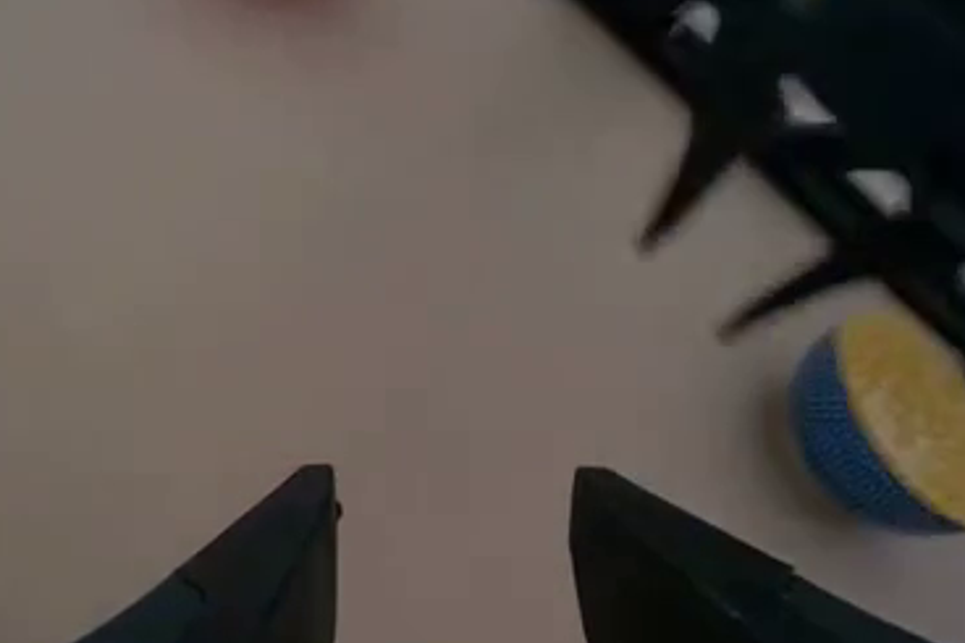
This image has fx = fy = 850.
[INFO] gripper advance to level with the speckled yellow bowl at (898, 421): 0.304 metres
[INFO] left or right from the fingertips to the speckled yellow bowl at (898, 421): right
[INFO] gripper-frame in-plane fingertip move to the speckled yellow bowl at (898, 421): 0.250 metres to the right, 0.120 metres down
